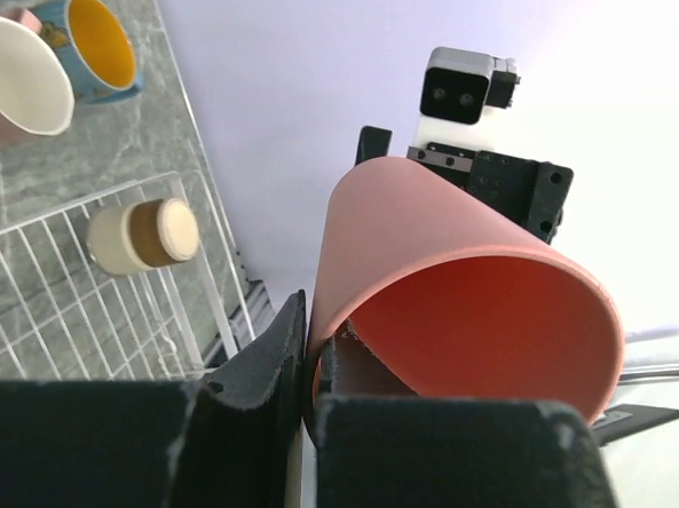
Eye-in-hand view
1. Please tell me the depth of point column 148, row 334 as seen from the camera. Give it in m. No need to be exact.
0.57 meters
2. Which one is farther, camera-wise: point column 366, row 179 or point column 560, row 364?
point column 366, row 179
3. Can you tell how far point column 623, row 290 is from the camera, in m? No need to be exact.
0.85 meters
